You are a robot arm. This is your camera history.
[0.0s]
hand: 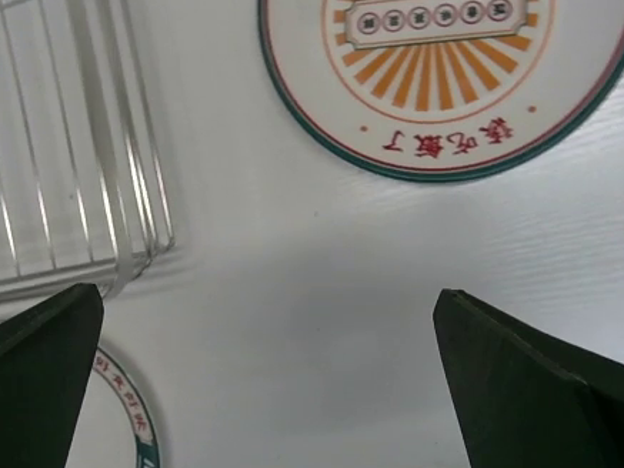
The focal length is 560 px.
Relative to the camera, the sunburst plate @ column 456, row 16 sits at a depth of 31.7 centimetres.
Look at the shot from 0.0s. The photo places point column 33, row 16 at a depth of 37.0 centimetres.
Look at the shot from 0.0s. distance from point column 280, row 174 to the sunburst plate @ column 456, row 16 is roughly 13.4 centimetres
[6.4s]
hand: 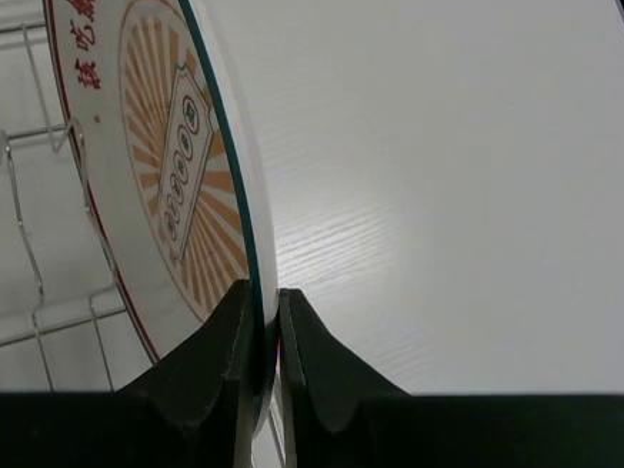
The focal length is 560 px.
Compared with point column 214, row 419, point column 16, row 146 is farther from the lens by 24.9 centimetres.
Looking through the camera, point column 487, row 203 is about 40.8 centimetres away.
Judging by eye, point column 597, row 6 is 46.2 centimetres from the camera.
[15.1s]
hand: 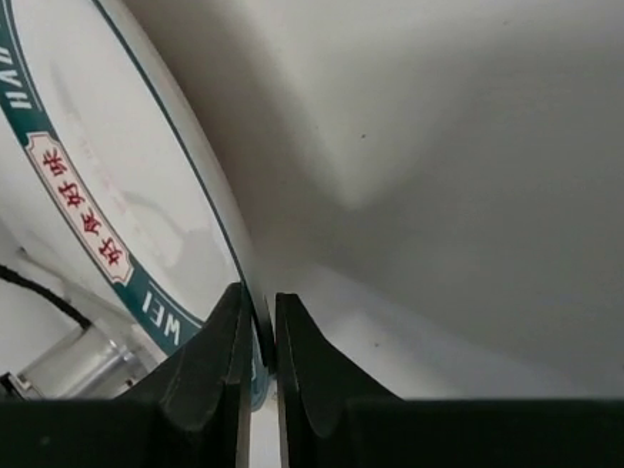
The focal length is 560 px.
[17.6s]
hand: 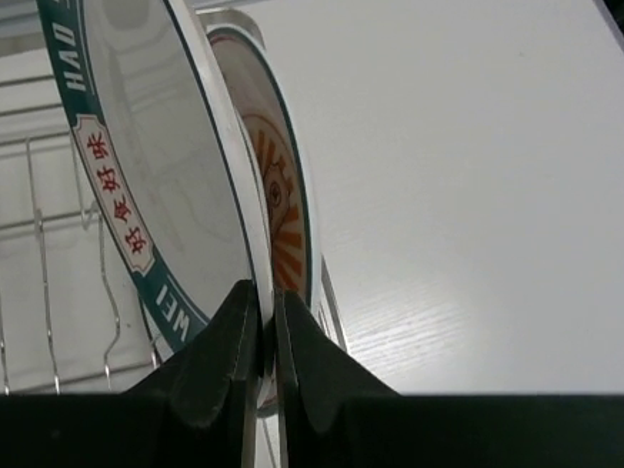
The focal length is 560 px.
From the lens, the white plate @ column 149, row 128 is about 19.6 centimetres away.
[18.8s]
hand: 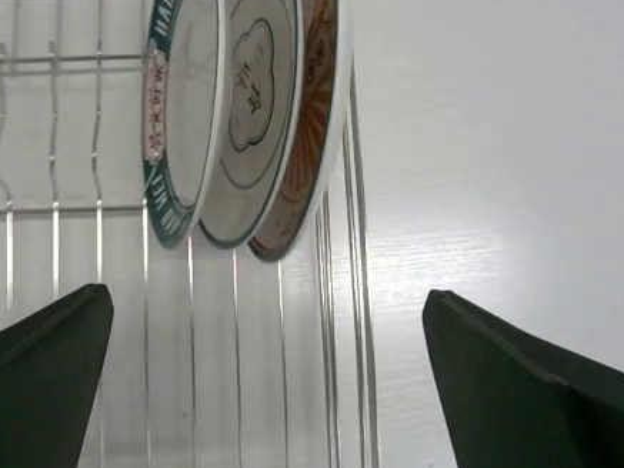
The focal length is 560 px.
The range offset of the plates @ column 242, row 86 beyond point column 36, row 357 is 22.7 centimetres.
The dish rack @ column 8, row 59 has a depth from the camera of 38.1 centimetres.
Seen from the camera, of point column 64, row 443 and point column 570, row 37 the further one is point column 570, row 37.
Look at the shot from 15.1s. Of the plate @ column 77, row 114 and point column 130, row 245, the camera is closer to the plate @ column 77, row 114.
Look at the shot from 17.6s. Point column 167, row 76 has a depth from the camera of 16.9 centimetres.
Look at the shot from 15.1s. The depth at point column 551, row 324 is 10.6 centimetres.
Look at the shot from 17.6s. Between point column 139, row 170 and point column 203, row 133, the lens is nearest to point column 203, row 133.
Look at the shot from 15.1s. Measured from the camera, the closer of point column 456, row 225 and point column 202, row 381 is point column 202, row 381.
